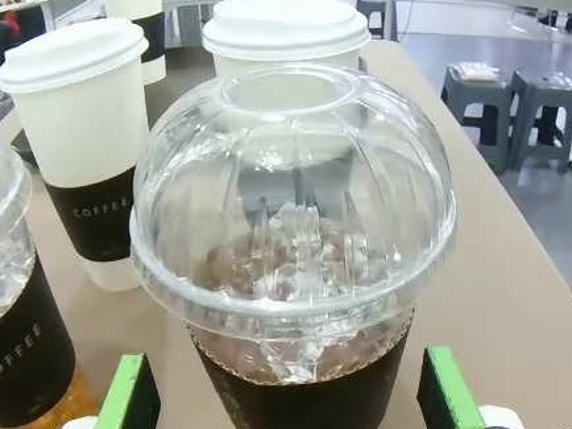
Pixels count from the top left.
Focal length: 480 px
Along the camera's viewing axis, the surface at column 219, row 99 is 11.5 cm out.
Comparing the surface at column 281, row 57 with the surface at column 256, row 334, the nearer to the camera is the surface at column 256, row 334.
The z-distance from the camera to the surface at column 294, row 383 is 12.2 cm.
